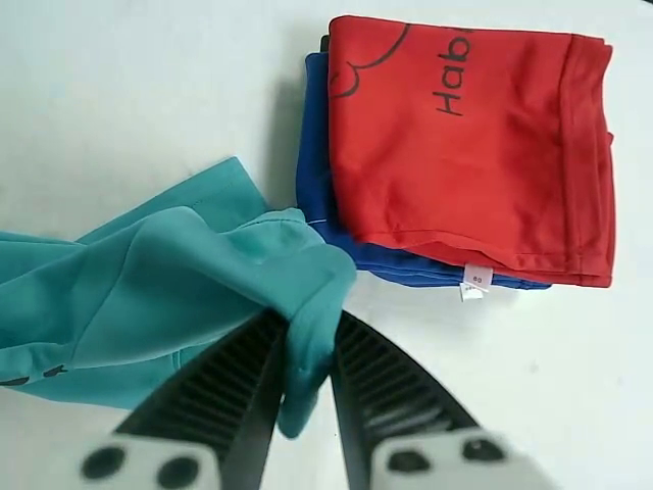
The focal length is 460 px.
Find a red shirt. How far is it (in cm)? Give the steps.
Position in the image: (469, 144)
Edges: (330, 140), (611, 162)
Apparent size = sqrt((611 - 330)**2 + (162 - 140)**2) = 282 px
Actual size ~ 15.4 cm
Distance from the camera = focal length * actual size / apparent size = 460 * 15.4 / 282 = 25.1 cm
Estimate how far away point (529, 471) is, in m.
0.070
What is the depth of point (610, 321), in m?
0.332
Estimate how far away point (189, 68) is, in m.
0.298
